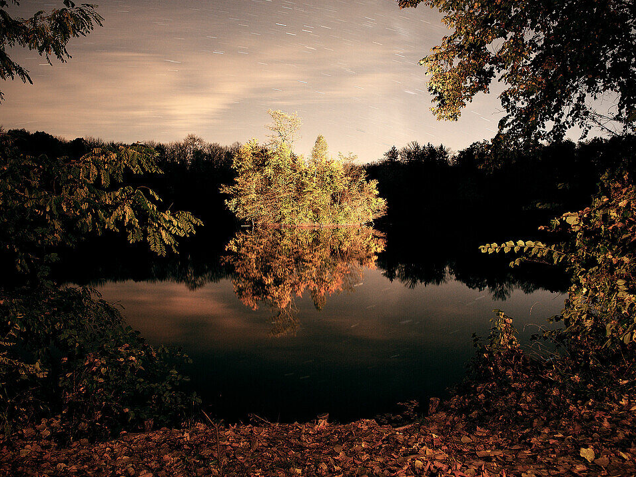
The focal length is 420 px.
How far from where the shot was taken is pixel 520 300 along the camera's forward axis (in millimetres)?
21497

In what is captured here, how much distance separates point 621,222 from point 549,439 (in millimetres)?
3615

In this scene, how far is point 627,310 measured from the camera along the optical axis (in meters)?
6.65

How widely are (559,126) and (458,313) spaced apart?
11592mm

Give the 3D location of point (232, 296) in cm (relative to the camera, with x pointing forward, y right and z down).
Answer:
(2372, -487, 330)

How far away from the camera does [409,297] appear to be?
2353 cm

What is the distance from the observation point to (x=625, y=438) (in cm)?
537

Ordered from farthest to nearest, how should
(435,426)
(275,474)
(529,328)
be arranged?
(529,328) → (435,426) → (275,474)

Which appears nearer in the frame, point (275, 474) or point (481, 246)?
point (275, 474)

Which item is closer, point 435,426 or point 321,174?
point 435,426

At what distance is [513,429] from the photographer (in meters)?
6.86

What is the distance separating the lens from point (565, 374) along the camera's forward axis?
8609mm

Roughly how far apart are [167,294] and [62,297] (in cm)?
1632

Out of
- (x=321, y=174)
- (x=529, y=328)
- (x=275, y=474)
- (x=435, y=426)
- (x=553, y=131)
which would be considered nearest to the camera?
(x=275, y=474)

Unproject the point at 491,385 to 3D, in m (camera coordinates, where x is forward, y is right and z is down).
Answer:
(9.67, 3.99, 3.39)

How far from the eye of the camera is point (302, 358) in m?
14.1

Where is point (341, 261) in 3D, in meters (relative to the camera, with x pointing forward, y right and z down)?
(35.43, 1.96, 1.94)

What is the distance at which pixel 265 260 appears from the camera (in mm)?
34574

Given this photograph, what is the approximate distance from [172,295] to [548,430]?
70.6 ft

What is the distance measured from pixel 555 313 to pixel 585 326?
11.3m

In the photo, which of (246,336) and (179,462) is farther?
(246,336)

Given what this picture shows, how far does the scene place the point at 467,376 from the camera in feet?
36.7

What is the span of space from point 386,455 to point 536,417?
3.02 metres
